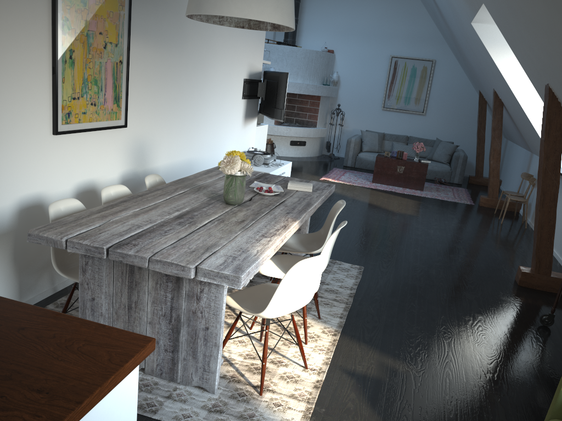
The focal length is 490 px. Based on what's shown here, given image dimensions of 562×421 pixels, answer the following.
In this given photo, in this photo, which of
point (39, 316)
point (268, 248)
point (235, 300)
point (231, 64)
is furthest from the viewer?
point (231, 64)

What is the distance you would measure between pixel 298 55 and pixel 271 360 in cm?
844

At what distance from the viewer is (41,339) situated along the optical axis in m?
1.28

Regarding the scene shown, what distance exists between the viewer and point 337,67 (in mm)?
11175

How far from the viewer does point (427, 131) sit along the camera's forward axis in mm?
10934

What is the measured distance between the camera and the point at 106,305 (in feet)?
8.65

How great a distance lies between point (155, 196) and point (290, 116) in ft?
26.9

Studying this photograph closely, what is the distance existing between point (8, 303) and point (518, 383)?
113 inches

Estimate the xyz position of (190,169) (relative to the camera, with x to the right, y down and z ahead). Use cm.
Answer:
(-98, -44, 523)

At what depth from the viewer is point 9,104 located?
280cm

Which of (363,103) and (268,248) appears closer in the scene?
(268,248)

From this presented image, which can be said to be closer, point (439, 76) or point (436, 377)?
point (436, 377)

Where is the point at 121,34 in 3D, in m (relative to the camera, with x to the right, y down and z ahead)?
(-1.19, -1.31, 3.62)

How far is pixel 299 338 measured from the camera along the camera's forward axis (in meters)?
2.82

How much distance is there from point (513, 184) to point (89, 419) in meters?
8.91

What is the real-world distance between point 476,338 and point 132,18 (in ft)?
11.6

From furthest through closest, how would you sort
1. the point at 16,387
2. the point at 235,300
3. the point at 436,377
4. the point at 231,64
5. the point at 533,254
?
the point at 231,64 → the point at 533,254 → the point at 436,377 → the point at 235,300 → the point at 16,387

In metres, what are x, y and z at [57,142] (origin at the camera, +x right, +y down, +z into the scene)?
(-1.48, -0.45, 3.23)

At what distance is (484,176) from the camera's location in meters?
10.8

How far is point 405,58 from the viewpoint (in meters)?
10.7

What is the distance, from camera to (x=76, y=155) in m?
3.43

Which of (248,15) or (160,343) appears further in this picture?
(248,15)

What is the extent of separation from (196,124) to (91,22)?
1949 millimetres
